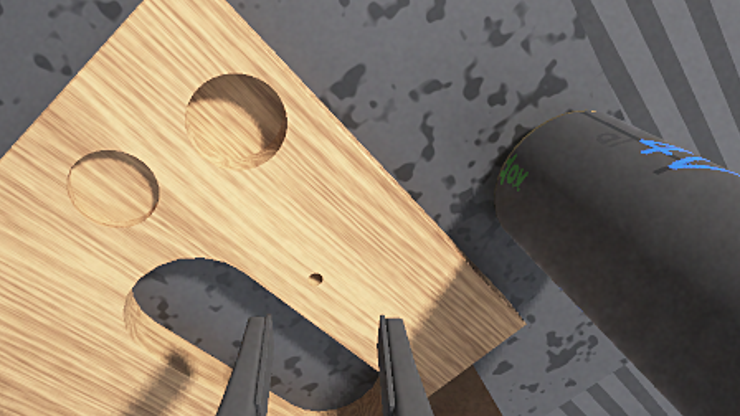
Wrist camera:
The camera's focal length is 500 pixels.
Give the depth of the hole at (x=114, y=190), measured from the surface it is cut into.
0.4 cm
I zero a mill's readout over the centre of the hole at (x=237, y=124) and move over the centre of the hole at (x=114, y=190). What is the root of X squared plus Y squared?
3.9 cm
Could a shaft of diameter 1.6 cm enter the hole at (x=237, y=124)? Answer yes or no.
Yes
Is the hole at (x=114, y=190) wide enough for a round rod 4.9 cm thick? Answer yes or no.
No
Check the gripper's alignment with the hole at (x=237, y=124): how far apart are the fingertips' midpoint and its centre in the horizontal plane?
4.8 cm
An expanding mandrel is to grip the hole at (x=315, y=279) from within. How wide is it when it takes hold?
0.5 cm
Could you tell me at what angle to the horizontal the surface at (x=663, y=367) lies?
90 deg
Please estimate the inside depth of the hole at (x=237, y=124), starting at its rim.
1.0 cm
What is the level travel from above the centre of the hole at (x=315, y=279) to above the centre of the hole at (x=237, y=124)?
5.8 cm
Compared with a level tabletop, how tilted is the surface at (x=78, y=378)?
0 deg
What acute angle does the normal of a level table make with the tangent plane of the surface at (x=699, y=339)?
0 deg
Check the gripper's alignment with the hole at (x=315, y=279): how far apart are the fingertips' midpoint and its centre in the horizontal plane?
1.1 cm
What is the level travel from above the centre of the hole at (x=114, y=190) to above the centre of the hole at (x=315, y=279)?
6.7 cm
